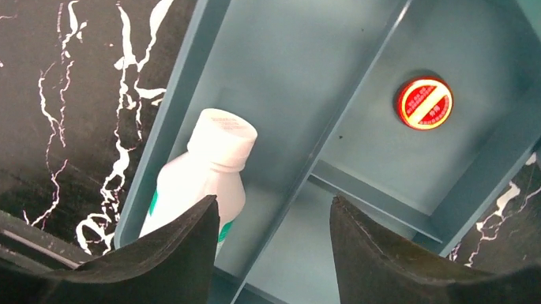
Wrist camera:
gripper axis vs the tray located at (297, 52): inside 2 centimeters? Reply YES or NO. NO
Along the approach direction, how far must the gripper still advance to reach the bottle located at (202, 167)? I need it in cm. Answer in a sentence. For the fingertips to be even with the bottle located at (202, 167), the arm must advance 2.0 centimeters.
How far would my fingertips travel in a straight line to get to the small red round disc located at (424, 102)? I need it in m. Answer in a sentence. Right now, the small red round disc located at (424, 102) is 0.085 meters from the gripper tips.
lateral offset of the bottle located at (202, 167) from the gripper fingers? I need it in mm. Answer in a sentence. The sideways correction needed to align the end effector with the bottle located at (202, 167) is 33 millimeters left.
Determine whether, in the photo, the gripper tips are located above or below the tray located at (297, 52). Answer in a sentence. In the photo, the gripper tips are below the tray located at (297, 52).
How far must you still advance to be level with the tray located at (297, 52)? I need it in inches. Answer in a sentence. Measured along the approach axis, the fingertips are short of the tray located at (297, 52) by 2.8 inches.
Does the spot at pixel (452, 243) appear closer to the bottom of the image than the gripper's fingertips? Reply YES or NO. YES.
